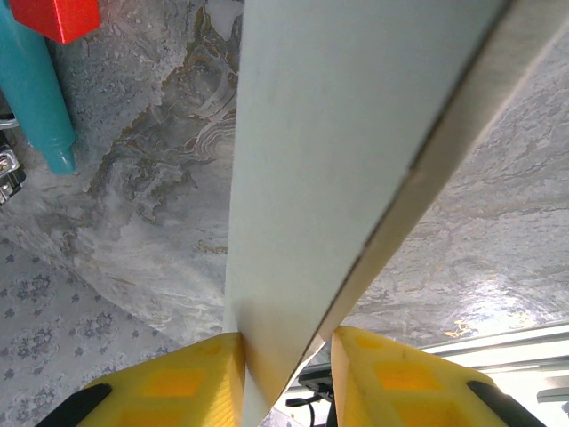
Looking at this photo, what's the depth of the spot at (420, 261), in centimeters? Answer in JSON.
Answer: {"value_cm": 24.7}
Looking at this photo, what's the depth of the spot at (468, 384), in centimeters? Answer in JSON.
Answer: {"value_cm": 6.2}
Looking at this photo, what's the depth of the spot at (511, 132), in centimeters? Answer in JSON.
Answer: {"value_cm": 16.3}
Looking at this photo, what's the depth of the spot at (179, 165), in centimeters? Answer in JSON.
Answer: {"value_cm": 26.4}
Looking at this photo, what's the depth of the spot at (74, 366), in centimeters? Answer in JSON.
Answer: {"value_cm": 53.2}
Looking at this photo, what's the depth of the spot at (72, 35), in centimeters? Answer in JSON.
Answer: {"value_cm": 18.3}
